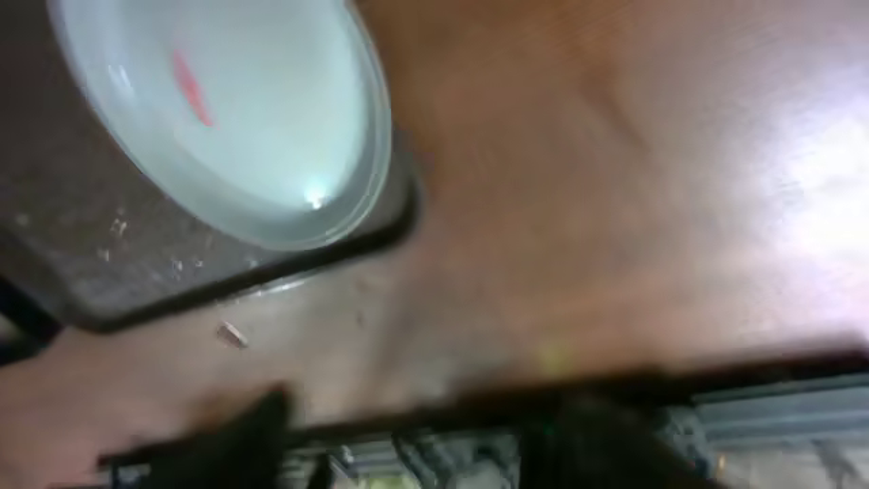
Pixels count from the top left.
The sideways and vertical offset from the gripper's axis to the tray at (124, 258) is 25.6 cm left and 9.1 cm down.
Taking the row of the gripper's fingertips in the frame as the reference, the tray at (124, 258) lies above it.
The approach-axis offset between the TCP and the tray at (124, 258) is 25.1 cm.
